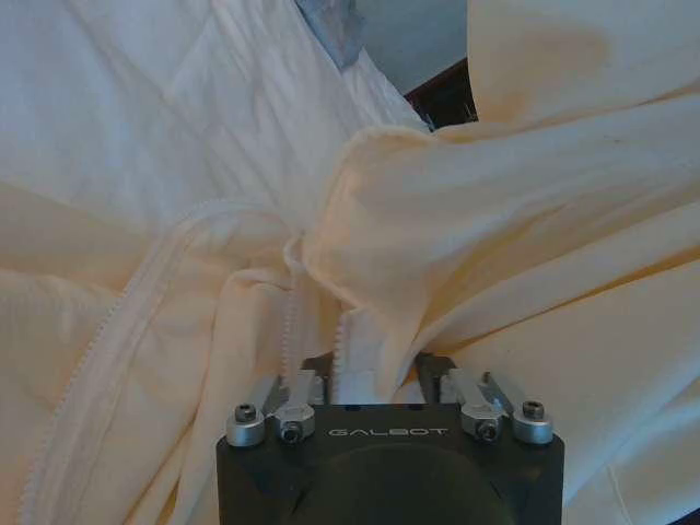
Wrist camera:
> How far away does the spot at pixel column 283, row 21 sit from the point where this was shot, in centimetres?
64.0 centimetres
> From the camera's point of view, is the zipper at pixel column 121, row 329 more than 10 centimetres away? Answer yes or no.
Yes
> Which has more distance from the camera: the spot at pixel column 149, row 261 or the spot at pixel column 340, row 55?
The spot at pixel column 340, row 55
